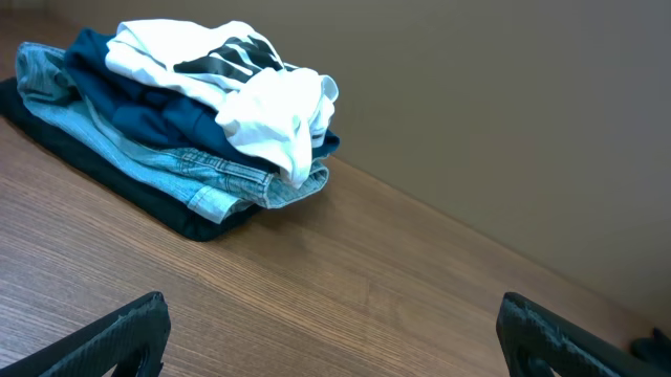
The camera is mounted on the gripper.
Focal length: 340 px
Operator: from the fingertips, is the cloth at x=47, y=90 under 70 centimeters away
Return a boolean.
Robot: True
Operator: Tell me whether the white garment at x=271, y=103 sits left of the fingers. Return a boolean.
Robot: True
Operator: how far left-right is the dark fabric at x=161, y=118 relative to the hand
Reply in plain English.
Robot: Lining my fingers up with the dark fabric at x=161, y=118 takes a sideways move of 16.5 centimeters left.
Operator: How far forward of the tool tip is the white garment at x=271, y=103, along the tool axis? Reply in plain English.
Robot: The remaining forward travel before the fingers are even with the white garment at x=271, y=103 is 23.1 centimeters.
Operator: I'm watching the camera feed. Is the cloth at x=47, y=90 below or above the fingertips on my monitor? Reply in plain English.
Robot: In the frame, the cloth at x=47, y=90 is above the fingertips.
